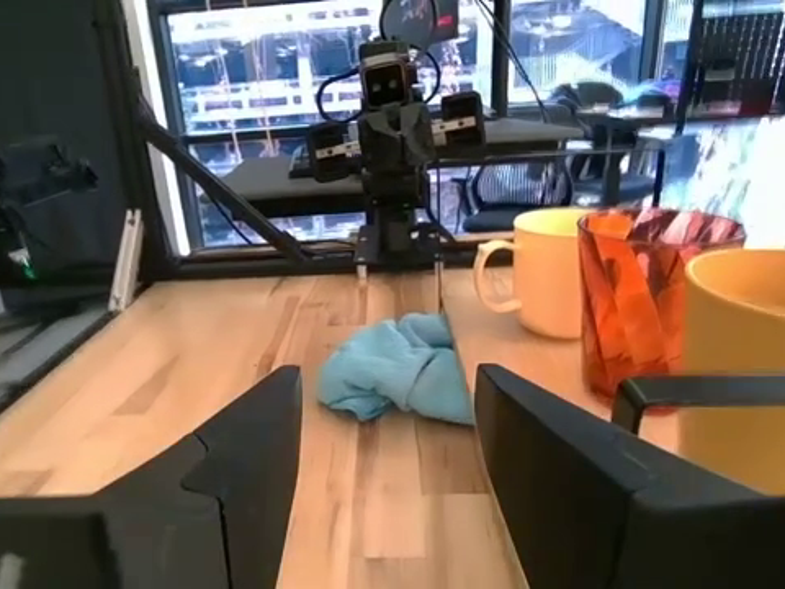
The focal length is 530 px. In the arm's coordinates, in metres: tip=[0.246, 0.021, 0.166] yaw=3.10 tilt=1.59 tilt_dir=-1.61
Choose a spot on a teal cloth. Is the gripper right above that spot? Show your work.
Teal cloth: at (391, 368)
Where the gripper would land: below the image
Error right in the image: about 0.019 m
Error up in the image: about 0.284 m
Image right, in the arm's axes = (cos(yaw), sin(yaw)) = (cos(3.10), sin(3.10)) = (-0.999, 0.042)
Image up, in the arm's axes = (-sin(yaw), cos(yaw)) = (-0.042, -0.999)
Move = error right * image right + error up * image up = 0.019 * (-0.999, 0.042) + 0.284 * (-0.042, -0.999) = (-0.031, -0.283) m
New position = tip + move = (0.246, 0.021) + (-0.031, -0.283) = (0.215, -0.262) m
Distance to move = sqrt((-0.031)^2 + (-0.283)^2) = 0.285 m
Lined up (within 0.02 m)? 0.285 >= 0.02, so no
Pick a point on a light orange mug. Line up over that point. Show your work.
Light orange mug: at (543, 246)
Where the gripper would land: below the image
Error right in the image: about 0.143 m
Error up in the image: about 0.311 m
Image right, in the arm's axes = (cos(yaw), sin(yaw)) = (cos(3.10), sin(3.10)) = (-0.999, 0.042)
Image up, in the arm's axes = (-sin(yaw), cos(yaw)) = (-0.042, -0.999)
Move = error right * image right + error up * image up = 0.143 * (-0.999, 0.042) + 0.311 * (-0.042, -0.999) = (-0.156, -0.305) m
New position = tip + move = (0.246, 0.021) + (-0.156, -0.305) = (0.090, -0.284) m
Distance to move = sqrt((-0.156)^2 + (-0.305)^2) = 0.343 m
Lined up before the move (within 0.02 m)? 0.343 >= 0.02, so no
